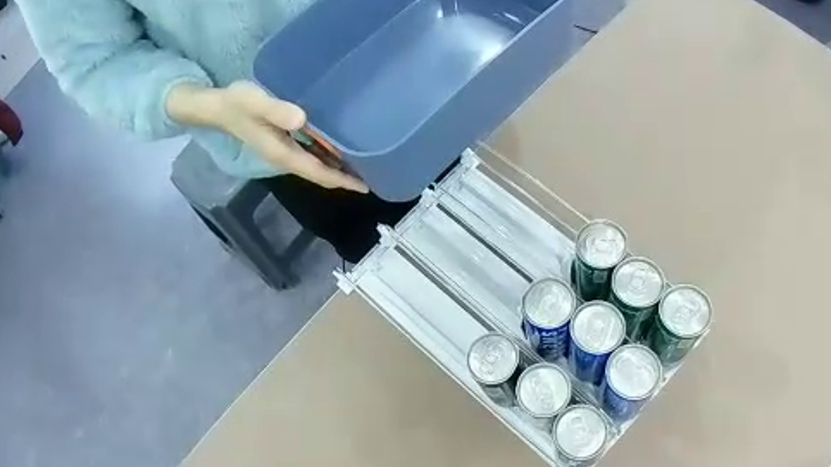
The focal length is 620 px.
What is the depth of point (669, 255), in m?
0.723
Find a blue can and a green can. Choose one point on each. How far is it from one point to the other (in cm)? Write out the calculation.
Blue can: at (597, 330), depth: about 56.6 cm
Green can: at (681, 321), depth: about 55.7 cm
Gap in the image plane: about 8.0 cm
Depth gap = 56.6 - 55.7 = 0.9 cm
Total distance = sqrt(gap in the image plane^2 + depth gap^2) = sqrt(8.0^2 + 0.9^2) = 8.1 cm
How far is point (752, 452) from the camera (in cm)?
64.6
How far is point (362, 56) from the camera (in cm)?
59.9
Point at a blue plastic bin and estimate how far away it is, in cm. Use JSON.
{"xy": [421, 52], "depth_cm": 60.6}
